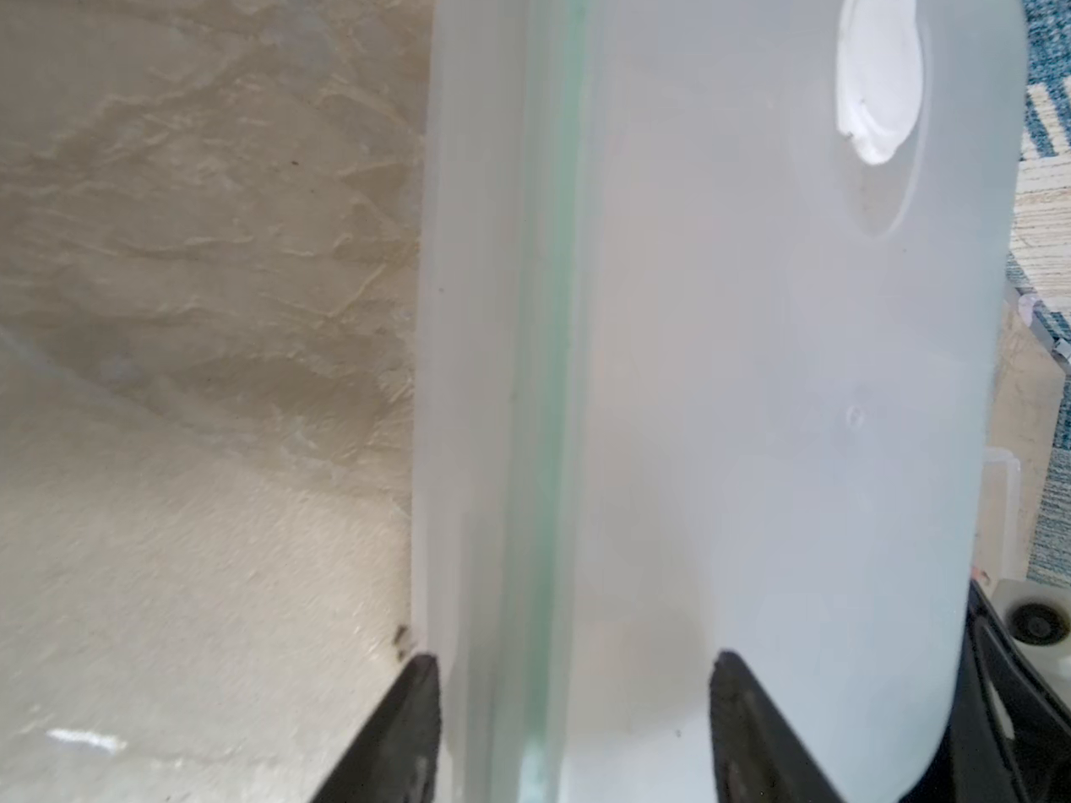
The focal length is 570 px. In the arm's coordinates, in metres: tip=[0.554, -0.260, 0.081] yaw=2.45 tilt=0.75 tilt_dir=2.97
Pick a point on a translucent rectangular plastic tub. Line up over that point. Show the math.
Translucent rectangular plastic tub: pixel (714, 284)
Spot straight below the gripper: (578, 677)
Error right in the image ≈ 0.023 m
Error up in the image ≈ 0.061 m
Image right, in the arm's axes = (cos(yaw), sin(yaw)) = (cos(2.45), sin(2.45)) = (-0.770, 0.638)
Image up, in the arm's axes = (-sin(yaw), cos(yaw)) = (-0.638, -0.770)
Move = error right × image right + error up × image up = 0.023 × (-0.770, 0.638) + 0.061 × (-0.638, -0.770) = (-0.057, -0.032) m
Target = tip + move = (0.554, -0.260) + (-0.057, -0.032) = (0.497, -0.292) m
Distance to move = √((-0.057)² + (-0.032)²) = 0.065 m
Already lined up (within 0.02 m)? 0.065 ≥ 0.02, so no
